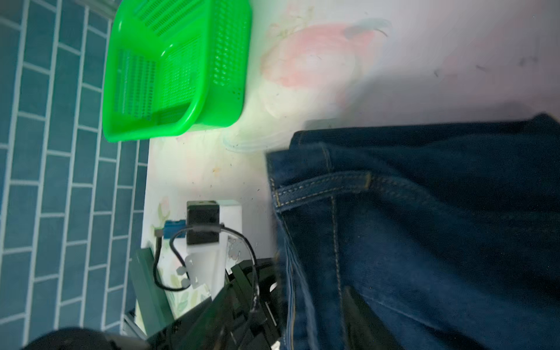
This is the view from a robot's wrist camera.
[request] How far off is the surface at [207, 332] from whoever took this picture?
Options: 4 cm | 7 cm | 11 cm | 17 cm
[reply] 7 cm
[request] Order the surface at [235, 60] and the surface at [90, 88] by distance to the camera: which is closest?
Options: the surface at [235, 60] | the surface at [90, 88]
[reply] the surface at [235, 60]
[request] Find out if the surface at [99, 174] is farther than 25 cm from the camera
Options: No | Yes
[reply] Yes
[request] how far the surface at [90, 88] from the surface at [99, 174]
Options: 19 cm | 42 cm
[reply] 19 cm
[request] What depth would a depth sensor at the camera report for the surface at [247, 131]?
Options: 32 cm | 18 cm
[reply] 32 cm
